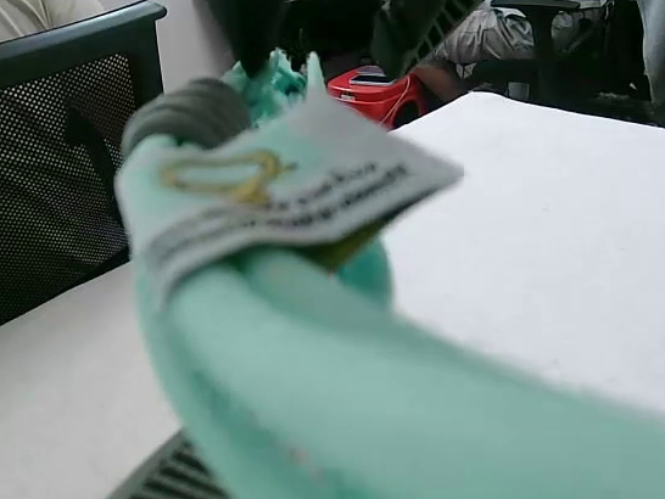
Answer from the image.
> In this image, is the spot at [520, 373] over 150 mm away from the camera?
Yes.
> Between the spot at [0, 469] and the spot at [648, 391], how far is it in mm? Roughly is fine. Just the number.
350
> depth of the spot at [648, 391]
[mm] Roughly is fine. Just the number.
288
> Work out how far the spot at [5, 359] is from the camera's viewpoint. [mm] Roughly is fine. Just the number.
368
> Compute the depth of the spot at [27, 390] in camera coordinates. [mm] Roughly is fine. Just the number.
345
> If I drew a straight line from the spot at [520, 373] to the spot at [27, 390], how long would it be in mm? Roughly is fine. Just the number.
298
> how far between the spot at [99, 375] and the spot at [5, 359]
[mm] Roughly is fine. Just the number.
74
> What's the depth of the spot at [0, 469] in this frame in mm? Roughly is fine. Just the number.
302
